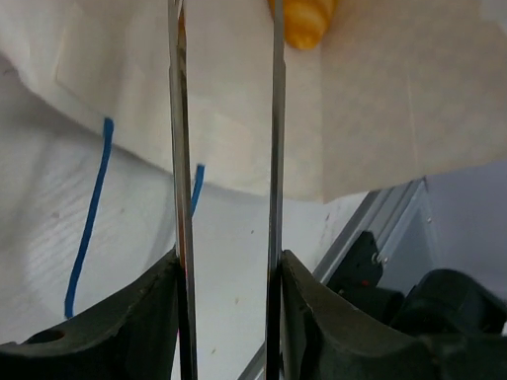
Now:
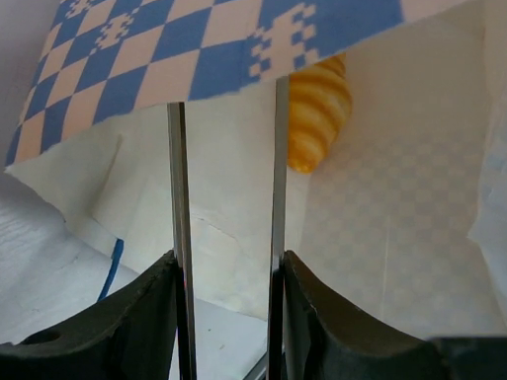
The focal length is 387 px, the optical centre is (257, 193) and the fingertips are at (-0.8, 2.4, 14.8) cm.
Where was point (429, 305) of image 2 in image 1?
[464, 130]
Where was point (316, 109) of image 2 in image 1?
out of view
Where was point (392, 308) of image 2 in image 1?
[424, 145]
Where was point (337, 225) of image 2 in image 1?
[355, 90]
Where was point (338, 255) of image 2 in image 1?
[360, 118]
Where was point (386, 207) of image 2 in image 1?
[402, 53]
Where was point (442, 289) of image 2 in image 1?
[476, 110]
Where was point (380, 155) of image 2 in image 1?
[385, 3]
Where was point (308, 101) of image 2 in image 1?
out of view
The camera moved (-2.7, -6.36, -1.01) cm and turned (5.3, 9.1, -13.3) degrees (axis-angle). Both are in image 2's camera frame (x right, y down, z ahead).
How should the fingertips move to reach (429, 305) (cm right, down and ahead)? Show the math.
Same point in image 1: (464, 130)
Lens distortion: small
With the camera's turn undone = (464, 130) rotated by (-5.3, -9.1, 13.3) degrees = (394, 208)
Disparity in y = 208 - 305 = -97 px
Pixels from centre = 208 - 193 = 15 px
Depth = (focal length × move down - pixels from centre × move ahead) / disparity = (387 × (-6.36) - 15 × (-1.01)) / (-97) = (-2461.32 - (-15.15)) / (-97) = -2446.17 / (-97) = 25.2 cm
Right of the camera = (x - centre x) × depth / focal length = (429 - 257) × 25.2 / 387 = 11.2 cm
Down from the camera = (y - centre y) × depth / focal length = (305 - 193) × 25.2 / 387 = 7.3 cm
From the fingertips = (right, down, depth) - fingertips = (11.2, 7.3, 25.2) - (-0.8, 2.4, 14.8) = (12.0, 4.9, 10.4) cm
Between the fingers? no
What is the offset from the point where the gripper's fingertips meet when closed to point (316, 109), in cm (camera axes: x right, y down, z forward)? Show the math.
Same point in image 1: out of view, so can't triangulate
Depth by eye ≈ 32.0 cm
Right of the camera = (x - centre x) × depth / focal length = (316 - 257) × 32.0 / 387 = 4.9 cm
Down from the camera = (y - centre y) × depth / focal length = (109 - 193) × 32.0 / 387 = -6.9 cm
From the fingertips = (right, down, depth) - fingertips = (4.9, -6.9, 32.0) - (-0.8, 2.4, 14.8) = (5.7, -9.3, 17.2) cm
Between the fingers? no
